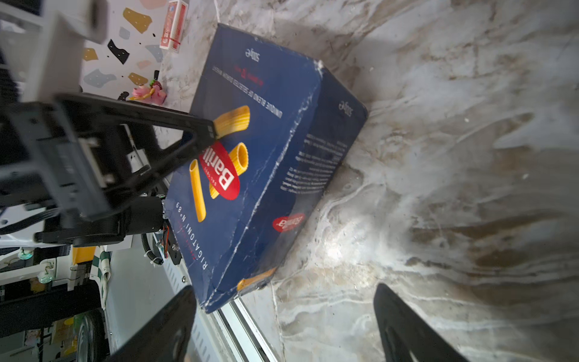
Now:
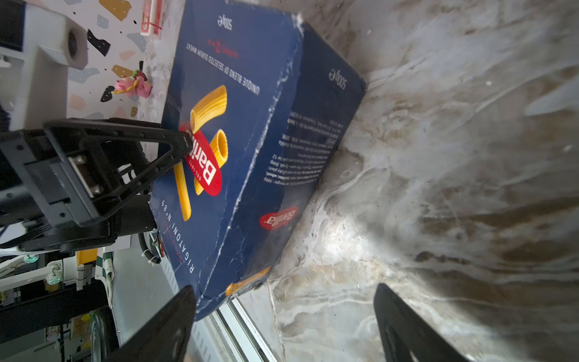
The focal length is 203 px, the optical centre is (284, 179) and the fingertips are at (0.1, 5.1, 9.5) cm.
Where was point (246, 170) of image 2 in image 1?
[266, 179]
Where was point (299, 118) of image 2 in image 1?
[313, 139]
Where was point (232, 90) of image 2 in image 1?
[256, 111]
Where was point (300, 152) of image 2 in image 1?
[311, 166]
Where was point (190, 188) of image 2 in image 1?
[205, 192]
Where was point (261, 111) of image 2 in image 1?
[282, 131]
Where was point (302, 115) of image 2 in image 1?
[316, 136]
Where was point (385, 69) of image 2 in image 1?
[384, 101]
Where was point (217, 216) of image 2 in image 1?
[233, 218]
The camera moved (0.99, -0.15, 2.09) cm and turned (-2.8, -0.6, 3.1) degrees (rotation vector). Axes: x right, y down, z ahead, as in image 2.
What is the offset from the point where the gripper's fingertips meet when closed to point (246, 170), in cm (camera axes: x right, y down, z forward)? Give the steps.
In image 1: (266, 179)
Lens distortion: small
Corrected for the turn = (266, 179) rotated by (2.8, 0.6, -3.1) degrees = (268, 170)
Parallax in x = 268 - 246 = 22 px
Pixels from centre = 268 - 284 = -16 px
Depth = (focal length · move right - pixels from centre · move ahead) / parallax = (203 · 0.99 - (-16) · 2.09) / 22 = (200.97 - (-33.44)) / 22 = 234.41 / 22 = 10.7 cm
Right of the camera = (x - centre x) · depth / focal length = (246 - 284) · 10.7 / 203 = -2.0 cm
Down from the camera = (y - centre y) · depth / focal length = (170 - 179) · 10.7 / 203 = -0.5 cm
Offset = (right, down, depth) - fingertips = (-2.0, -0.5, 10.7) - (0.1, 5.1, 9.5) = (-2.1, -5.6, 1.2) cm
Would closing now pinch that exact spot? no
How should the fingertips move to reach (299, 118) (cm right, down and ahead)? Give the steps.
In image 1: (313, 139)
Lens distortion: small
Corrected for the turn = (313, 139) rotated by (2.8, 0.6, -3.1) degrees = (313, 127)
Parallax in x = 313 - 299 = 14 px
Pixels from centre = 313 - 284 = 29 px
Depth = (focal length · move right - pixels from centre · move ahead) / parallax = (203 · 0.99 - 29 · 2.09) / 14 = (200.97 - 60.61) / 14 = 140.36 / 14 = 10.0 cm
Right of the camera ≈ 0.7 cm
Down from the camera ≈ -2.8 cm
Offset = (right, down, depth) - fingertips = (0.7, -2.8, 10.0) - (0.1, 5.1, 9.5) = (0.6, -7.9, 0.5) cm
Would closing now pinch that exact spot? no
